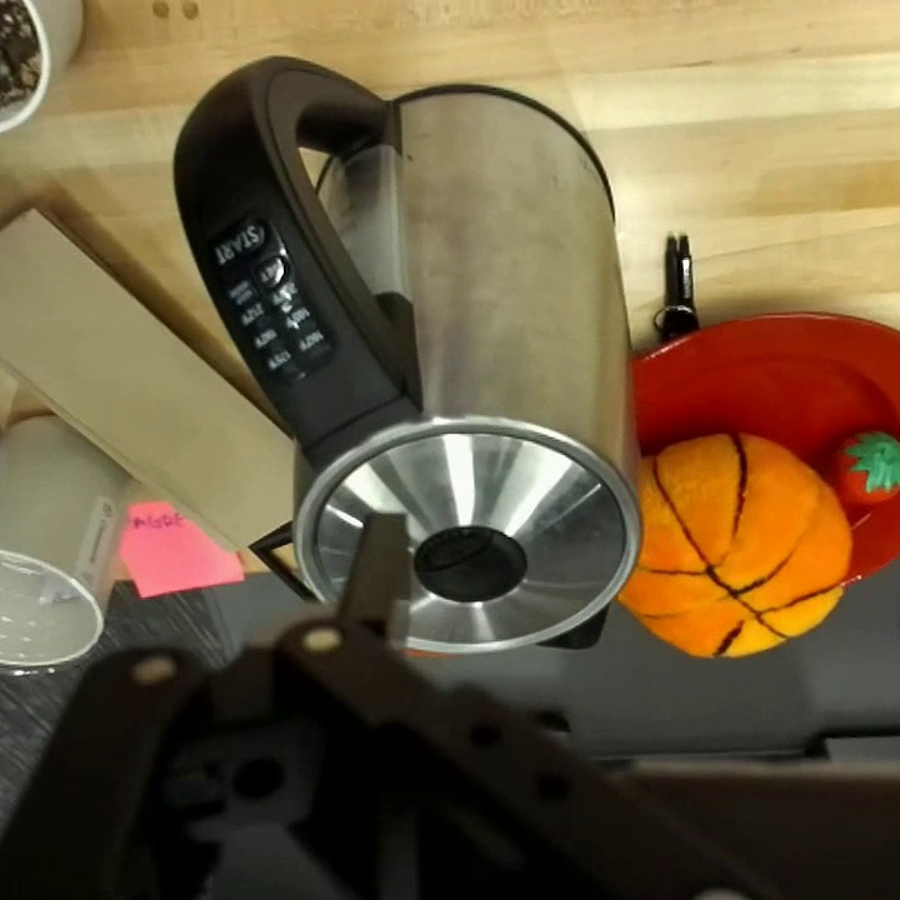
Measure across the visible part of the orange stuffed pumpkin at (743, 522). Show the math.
Actual span ~ 13.3 cm
Edge pixels: (720, 657), (759, 437)
Apparent span = sqrt((759 - 720)**2 + (657 - 437)**2) = 223 px
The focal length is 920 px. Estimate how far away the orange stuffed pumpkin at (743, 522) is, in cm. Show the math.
Distance from the camera = focal length * actual span / apparent span = 920 * 13.3 / 223 = 54.9 cm
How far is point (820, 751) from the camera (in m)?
3.088
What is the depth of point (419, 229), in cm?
33.9
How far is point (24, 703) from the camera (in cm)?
223.8
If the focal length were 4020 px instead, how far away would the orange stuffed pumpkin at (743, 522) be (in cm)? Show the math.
Distance from the camera = focal length * actual span / apparent span = 4020 * 13.3 / 223 = 239.8 cm
